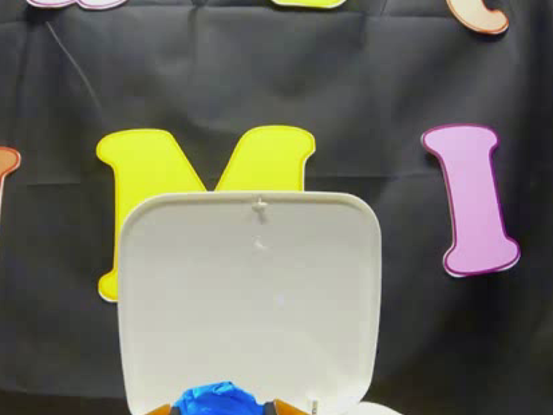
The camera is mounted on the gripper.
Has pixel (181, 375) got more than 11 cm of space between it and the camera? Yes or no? yes
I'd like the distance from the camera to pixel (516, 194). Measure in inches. It's about 28.5 in away.
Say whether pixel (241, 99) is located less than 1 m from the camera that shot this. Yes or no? yes
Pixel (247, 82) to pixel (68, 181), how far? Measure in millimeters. Best guess: 340 mm.
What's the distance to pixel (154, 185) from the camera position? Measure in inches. The depth is 23.9 in.
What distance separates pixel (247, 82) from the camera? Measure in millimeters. 686 mm, roughly.
